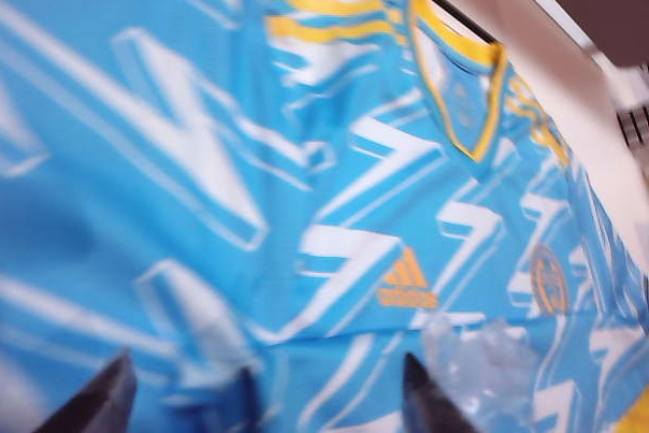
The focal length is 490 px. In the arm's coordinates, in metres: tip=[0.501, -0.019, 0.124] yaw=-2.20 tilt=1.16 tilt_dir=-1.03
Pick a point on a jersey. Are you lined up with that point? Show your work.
Jersey: at (284, 132)
Going straight down, the gripper lands at: (98, 393)
Gap right in the image ≈ 0.058 m
Gap up in the image ≈ 0.118 m
Image right, in the arm's axes = (cos(yaw), sin(yaw)) = (cos(-2.20), sin(-2.20)) = (-0.589, -0.808)
Image up, in the arm's axes = (-sin(yaw), cos(yaw)) = (0.808, -0.589)
Move = gap right * image right + gap up * image up = 0.058 * (-0.589, -0.808) + 0.118 * (0.808, -0.589) = (0.061, -0.116) m
New position = tip + move = (0.501, -0.019) + (0.061, -0.116) = (0.562, -0.135) m
Length of the move = sqrt(0.061^2 + (-0.116)^2) = 0.131 m
Lined up (within 0.02 m)? 0.131 >= 0.02, so no
